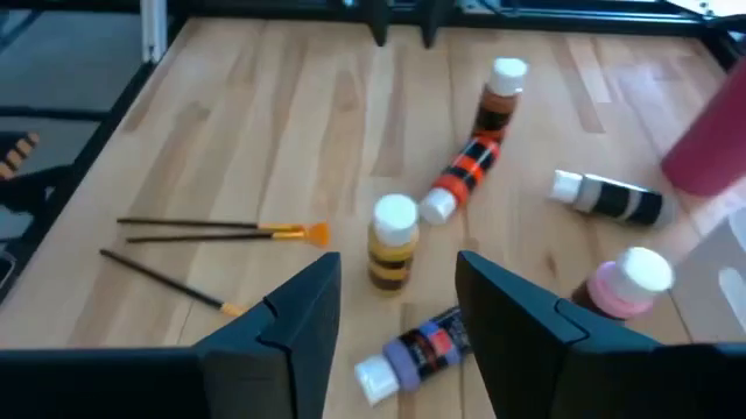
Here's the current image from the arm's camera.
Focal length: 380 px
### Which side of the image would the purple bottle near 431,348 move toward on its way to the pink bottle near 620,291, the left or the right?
Right

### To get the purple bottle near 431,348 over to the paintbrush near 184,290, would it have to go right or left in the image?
Left

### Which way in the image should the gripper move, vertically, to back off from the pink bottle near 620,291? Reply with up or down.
Up

